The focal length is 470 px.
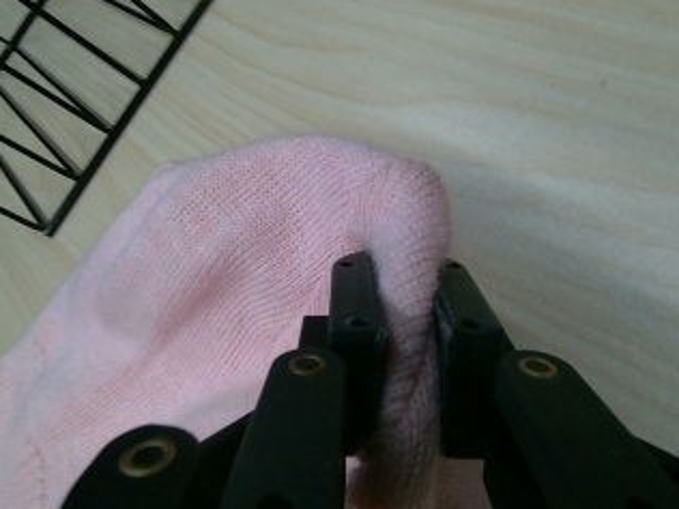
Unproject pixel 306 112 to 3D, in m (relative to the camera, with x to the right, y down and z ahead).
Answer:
(-0.014, -0.059, 0.194)

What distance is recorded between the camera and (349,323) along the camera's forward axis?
7.3 centimetres

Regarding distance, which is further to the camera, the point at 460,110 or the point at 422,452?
the point at 460,110

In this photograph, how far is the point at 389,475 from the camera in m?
0.074

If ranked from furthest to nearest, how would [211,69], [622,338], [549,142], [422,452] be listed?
[211,69] → [549,142] → [622,338] → [422,452]

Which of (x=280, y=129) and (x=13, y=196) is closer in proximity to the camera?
(x=280, y=129)

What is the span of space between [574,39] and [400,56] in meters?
0.061

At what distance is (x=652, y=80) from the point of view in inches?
5.25

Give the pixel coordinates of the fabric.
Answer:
(248, 280)

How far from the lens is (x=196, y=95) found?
23.1cm

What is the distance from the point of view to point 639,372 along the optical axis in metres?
0.114

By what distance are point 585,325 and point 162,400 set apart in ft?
0.405

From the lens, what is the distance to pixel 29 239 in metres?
0.265

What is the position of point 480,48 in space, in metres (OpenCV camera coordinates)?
(0.050, -0.073, 0.164)

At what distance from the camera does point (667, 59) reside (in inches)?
5.24

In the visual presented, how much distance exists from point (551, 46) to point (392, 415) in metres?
0.136

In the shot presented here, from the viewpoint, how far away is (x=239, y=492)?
0.157ft

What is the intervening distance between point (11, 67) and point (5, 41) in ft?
0.119
